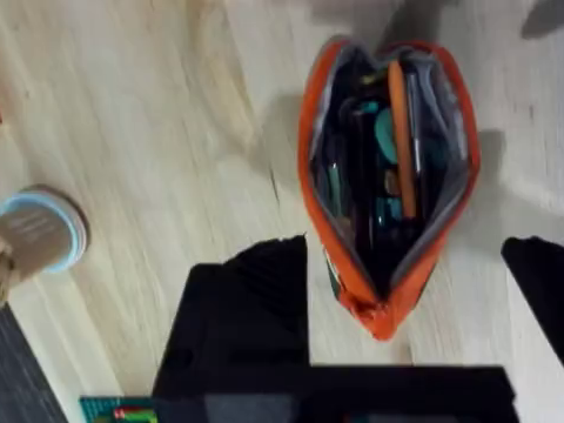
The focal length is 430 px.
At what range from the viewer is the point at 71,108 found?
383mm

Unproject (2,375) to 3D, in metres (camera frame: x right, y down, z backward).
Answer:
(-1.104, 0.651, -1.766)

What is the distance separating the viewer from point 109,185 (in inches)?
15.81

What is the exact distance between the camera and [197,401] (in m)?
0.10

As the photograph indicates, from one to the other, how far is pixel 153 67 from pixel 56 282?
24.6cm

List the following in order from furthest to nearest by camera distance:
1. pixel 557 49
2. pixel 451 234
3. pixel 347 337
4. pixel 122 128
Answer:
1. pixel 347 337
2. pixel 122 128
3. pixel 451 234
4. pixel 557 49

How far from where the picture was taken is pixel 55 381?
0.50m

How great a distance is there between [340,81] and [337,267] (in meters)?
0.13

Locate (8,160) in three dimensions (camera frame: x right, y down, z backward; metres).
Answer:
(-0.251, -0.047, -0.412)

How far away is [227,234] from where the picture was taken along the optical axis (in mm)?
396

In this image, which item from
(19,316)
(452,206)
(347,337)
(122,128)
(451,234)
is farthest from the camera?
(19,316)

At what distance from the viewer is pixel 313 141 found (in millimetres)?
259

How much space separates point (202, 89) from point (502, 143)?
0.796 ft

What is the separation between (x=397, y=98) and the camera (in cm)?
28.0

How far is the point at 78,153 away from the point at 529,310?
426 millimetres

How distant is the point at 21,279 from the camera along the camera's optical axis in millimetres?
365

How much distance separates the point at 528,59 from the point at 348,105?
5.31 inches

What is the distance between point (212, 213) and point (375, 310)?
0.580 feet

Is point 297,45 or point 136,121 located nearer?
point 297,45

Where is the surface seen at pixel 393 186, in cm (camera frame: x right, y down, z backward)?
(8.4, -1.9, -31.7)

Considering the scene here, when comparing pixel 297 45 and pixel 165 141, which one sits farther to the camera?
pixel 165 141

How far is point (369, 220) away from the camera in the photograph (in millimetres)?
327

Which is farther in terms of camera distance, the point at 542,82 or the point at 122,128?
the point at 122,128
